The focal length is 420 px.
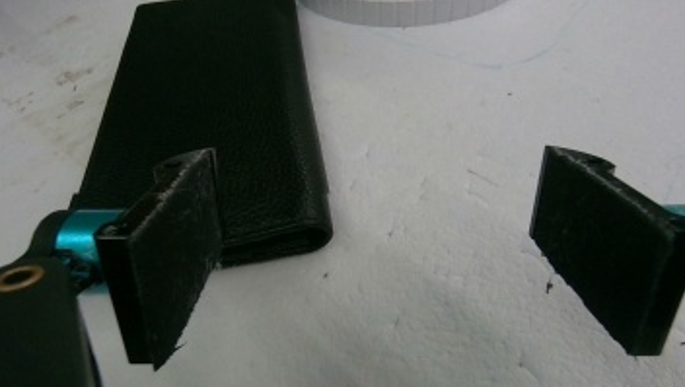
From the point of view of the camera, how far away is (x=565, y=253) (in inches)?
3.64

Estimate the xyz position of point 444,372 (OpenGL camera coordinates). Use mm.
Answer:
(30, -52, -122)

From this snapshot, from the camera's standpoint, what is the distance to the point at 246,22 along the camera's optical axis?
8.77 inches

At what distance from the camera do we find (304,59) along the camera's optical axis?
210 millimetres

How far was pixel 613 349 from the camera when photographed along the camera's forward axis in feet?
0.40

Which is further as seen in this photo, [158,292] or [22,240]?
[22,240]

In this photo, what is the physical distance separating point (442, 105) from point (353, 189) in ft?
0.20

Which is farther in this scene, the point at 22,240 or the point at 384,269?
the point at 22,240

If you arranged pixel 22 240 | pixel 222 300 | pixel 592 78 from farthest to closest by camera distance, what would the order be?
1. pixel 592 78
2. pixel 22 240
3. pixel 222 300

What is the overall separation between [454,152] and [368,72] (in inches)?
2.73

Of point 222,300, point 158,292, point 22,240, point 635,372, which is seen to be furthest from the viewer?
point 22,240

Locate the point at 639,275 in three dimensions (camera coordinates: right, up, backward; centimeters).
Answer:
(5.1, -1.4, -7.2)

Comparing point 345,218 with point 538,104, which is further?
point 538,104

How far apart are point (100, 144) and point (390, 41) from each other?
153mm

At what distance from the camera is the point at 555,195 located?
0.314ft

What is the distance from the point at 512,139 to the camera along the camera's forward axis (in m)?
0.18

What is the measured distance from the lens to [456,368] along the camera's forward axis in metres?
0.12

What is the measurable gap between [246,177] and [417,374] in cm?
8.7

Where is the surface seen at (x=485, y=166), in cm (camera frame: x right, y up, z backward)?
(5.7, 1.1, -17.0)

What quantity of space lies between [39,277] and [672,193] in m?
0.19

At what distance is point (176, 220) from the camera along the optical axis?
80 millimetres

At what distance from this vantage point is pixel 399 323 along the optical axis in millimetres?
133

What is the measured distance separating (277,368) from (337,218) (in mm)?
58
